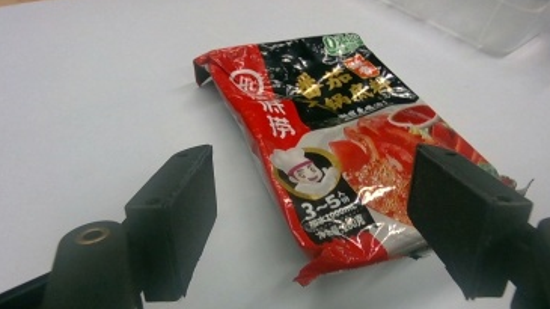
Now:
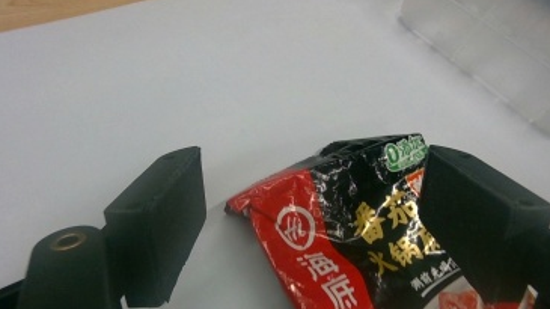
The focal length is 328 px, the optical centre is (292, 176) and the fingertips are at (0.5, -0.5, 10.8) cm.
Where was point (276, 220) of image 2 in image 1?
[230, 75]
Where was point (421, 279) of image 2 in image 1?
[347, 114]
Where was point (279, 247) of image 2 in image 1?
[234, 91]
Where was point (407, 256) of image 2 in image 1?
[339, 104]
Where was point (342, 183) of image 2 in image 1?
[286, 57]
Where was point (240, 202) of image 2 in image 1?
[201, 59]
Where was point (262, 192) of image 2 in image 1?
[219, 52]
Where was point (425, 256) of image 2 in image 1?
[353, 102]
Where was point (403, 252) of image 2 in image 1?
[335, 102]
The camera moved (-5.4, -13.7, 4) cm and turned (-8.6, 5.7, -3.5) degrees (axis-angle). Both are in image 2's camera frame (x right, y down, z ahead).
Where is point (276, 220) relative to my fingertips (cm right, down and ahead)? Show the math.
Same point in image 1: (230, 75)
Lens distortion: small
Corrected for the turn = (230, 75) rotated by (8.6, -5.7, 3.5) degrees = (199, 10)
Parallax in y = 10 - 220 = -210 px
Pixels from centre = 10 - 176 = -166 px
Depth = (focal length * move down - pixels from centre * move ahead) / parallax = (328 * (-13.7) - (-166) * 4) / (-210) = (-4493.6 - (-664)) / (-210) = -3829.6 / (-210) = 18.2 cm
Right of the camera = (x - centre x) * depth / focal length = (276 - 292) * 18.2 / 328 = -0.9 cm
Down from the camera = (y - centre y) * depth / focal length = (220 - 176) * 18.2 / 328 = 2.4 cm
Offset = (right, down, depth) - fingertips = (-0.9, 2.4, 18.2) - (0.5, -0.5, 10.8) = (-1.4, 2.9, 7.4) cm
Between the fingers? no
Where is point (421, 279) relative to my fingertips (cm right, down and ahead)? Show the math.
Same point in image 1: (347, 114)
Lens distortion: small
Corrected for the turn = (347, 114) rotated by (8.6, -5.7, 3.5) degrees = (321, 65)
Parallax in y = 65 - 279 = -214 px
Pixels from centre = 65 - 176 = -111 px
Depth = (focal length * move down - pixels from centre * move ahead) / parallax = (328 * (-13.7) - (-111) * 4) / (-214) = (-4493.6 - (-444)) / (-214) = -4049.6 / (-214) = 18.9 cm
Right of the camera = (x - centre x) * depth / focal length = (421 - 292) * 18.9 / 328 = 7.4 cm
Down from the camera = (y - centre y) * depth / focal length = (279 - 176) * 18.9 / 328 = 5.9 cm
Offset = (right, down, depth) - fingertips = (7.4, 5.9, 18.9) - (0.5, -0.5, 10.8) = (6.9, 6.4, 8.1) cm
Between the fingers? no
